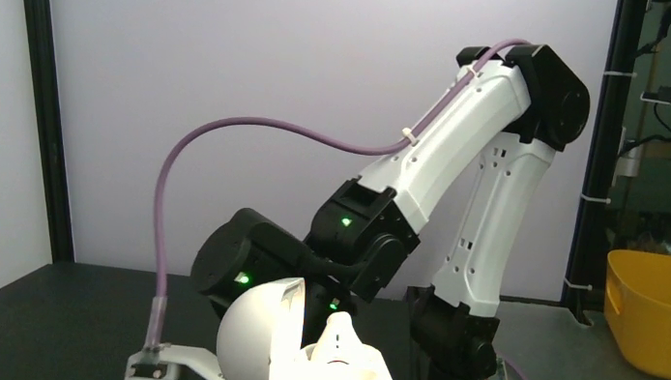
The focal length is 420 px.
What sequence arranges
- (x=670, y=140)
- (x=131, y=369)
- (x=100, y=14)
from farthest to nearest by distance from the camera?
(x=100, y=14)
(x=670, y=140)
(x=131, y=369)

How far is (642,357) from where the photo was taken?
58.7 centimetres

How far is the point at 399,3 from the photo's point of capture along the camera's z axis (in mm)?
697

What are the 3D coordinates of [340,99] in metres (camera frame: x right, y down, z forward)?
(0.009, -0.162, 0.748)

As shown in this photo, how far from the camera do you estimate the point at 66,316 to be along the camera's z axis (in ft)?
2.180

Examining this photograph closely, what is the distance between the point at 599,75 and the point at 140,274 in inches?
35.27

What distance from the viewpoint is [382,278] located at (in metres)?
0.332

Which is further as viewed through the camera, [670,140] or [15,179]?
[15,179]

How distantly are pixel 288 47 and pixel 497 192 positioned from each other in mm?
469

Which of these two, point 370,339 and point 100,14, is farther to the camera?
point 100,14

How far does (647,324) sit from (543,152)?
34.5 centimetres

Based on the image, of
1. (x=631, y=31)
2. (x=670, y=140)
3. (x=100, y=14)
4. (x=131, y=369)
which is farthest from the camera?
(x=100, y=14)

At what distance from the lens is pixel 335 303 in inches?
13.11

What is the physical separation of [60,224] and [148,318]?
1.154 feet

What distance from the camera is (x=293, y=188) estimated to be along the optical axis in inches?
31.34

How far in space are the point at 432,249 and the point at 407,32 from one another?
394 millimetres

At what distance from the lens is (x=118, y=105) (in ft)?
2.637

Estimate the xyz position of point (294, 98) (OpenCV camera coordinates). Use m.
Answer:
(-0.074, -0.166, 0.758)

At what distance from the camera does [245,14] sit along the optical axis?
2.406 ft

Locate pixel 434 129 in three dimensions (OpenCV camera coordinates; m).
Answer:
(0.088, -0.054, 0.371)

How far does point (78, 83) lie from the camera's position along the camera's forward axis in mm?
802

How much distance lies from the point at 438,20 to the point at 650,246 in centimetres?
54.4

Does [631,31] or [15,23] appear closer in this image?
[631,31]
